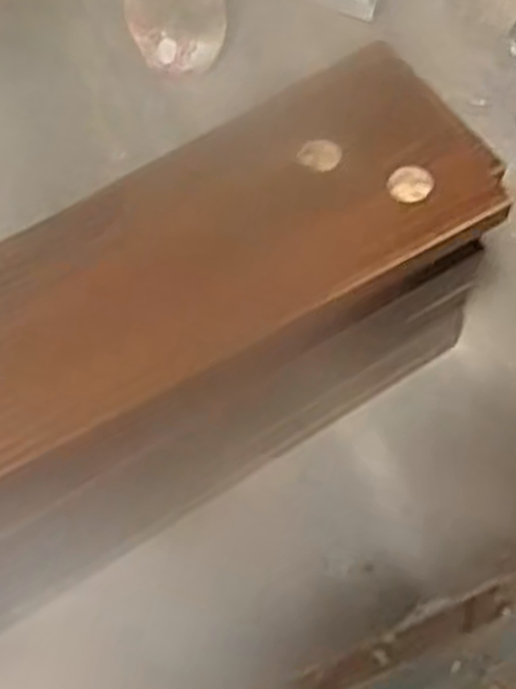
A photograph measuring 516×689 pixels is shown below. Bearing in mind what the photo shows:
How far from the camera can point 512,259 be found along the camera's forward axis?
0.58 metres

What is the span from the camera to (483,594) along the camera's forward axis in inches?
20.64

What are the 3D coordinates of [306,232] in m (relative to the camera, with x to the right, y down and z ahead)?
(0.018, -0.042, 0.352)

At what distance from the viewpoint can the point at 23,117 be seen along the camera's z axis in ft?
2.07

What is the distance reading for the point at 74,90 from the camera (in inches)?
25.16

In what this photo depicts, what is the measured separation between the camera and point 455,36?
652 mm

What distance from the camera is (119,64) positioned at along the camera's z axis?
648 mm

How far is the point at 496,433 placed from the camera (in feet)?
1.76

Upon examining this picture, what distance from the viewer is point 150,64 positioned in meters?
0.64

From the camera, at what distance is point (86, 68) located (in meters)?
0.65

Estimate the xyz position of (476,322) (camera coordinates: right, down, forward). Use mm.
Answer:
(130, -15, 569)
